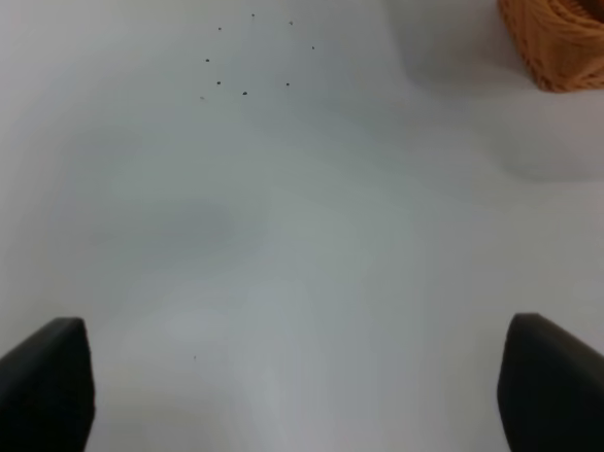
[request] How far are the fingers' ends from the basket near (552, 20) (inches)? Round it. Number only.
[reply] 13
